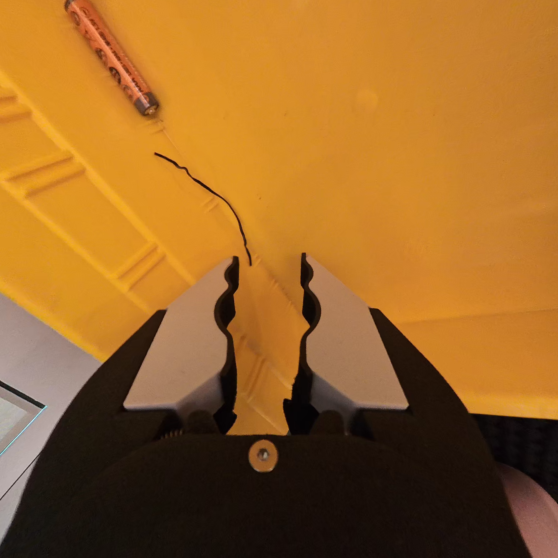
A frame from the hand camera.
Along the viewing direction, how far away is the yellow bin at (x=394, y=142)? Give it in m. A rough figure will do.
0.11 metres.
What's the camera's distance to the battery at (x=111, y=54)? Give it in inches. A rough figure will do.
4 inches.
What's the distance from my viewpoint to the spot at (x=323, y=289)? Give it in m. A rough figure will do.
0.10 metres.
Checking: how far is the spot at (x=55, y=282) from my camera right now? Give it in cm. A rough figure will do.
9 centimetres.
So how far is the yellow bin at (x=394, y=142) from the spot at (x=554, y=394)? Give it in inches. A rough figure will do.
5 inches.
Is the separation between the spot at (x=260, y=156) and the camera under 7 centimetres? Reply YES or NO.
NO.
